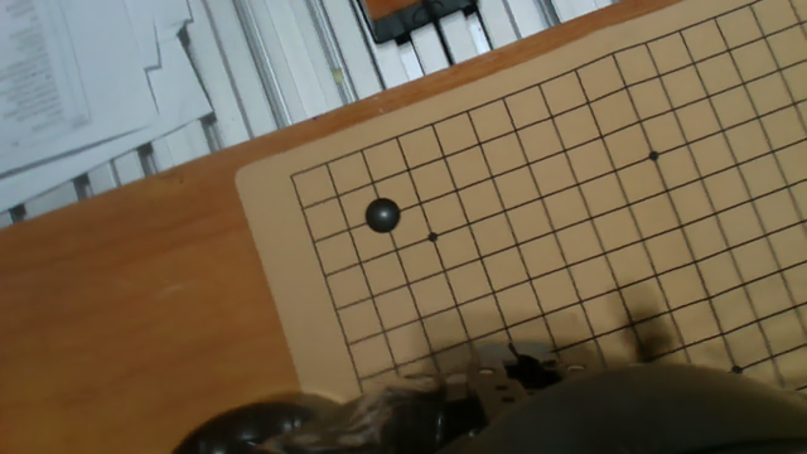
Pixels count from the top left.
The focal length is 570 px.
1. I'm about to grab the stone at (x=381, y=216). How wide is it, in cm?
The stone at (x=381, y=216) measures 2.2 centimetres across.
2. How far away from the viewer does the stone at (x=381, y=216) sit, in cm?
In this image, the depth of the stone at (x=381, y=216) is roughly 35.3 centimetres.
